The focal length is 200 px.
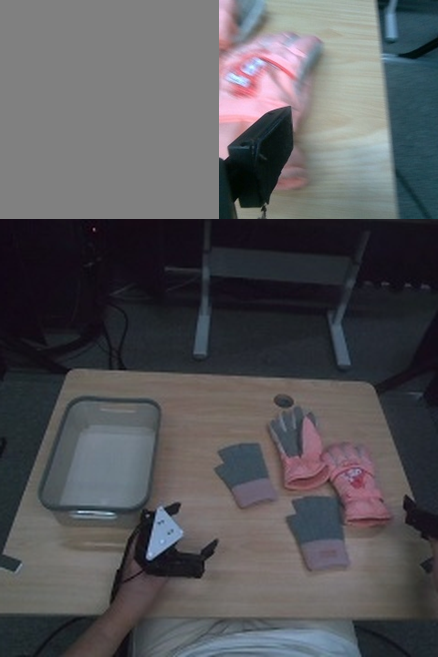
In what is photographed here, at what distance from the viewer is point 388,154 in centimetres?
18.8

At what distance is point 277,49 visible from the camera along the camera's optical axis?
0.206 m

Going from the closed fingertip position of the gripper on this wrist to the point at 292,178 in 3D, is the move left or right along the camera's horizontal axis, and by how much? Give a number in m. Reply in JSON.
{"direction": "left", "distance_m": 0.048}

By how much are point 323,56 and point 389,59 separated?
3.349ft

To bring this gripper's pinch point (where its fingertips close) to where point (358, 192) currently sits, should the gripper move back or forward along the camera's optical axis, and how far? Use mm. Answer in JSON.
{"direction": "forward", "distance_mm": 57}

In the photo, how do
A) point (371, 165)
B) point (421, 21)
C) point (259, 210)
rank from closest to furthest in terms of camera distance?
point (259, 210) → point (371, 165) → point (421, 21)

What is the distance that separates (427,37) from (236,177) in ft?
5.140

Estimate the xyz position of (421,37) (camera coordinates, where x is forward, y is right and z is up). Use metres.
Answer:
(1.342, 0.662, 0.509)

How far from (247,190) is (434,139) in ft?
3.119

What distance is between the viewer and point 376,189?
0.168 m

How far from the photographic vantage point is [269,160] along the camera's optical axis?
74mm

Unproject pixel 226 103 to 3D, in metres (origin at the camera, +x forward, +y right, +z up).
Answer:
(0.168, -0.081, 0.005)

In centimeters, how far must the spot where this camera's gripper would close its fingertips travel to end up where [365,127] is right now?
9.9

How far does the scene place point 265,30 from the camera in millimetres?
318

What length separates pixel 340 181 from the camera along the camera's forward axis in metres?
0.173

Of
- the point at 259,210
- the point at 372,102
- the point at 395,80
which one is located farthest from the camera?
the point at 395,80

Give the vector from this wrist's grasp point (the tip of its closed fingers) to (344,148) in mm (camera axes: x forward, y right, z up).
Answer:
(81, -4, -31)

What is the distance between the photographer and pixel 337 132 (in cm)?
20.4

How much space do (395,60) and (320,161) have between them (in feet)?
3.770

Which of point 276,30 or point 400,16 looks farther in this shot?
point 400,16

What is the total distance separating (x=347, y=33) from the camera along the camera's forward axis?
0.317 metres

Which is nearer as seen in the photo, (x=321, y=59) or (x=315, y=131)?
(x=315, y=131)

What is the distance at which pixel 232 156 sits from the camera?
6.4 cm

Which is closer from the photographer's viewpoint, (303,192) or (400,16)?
(303,192)

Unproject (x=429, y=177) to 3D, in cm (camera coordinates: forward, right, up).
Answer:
(76.3, 40.7, -27.6)

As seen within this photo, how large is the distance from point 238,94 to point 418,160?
80.9 centimetres

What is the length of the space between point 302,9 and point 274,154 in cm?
34.7
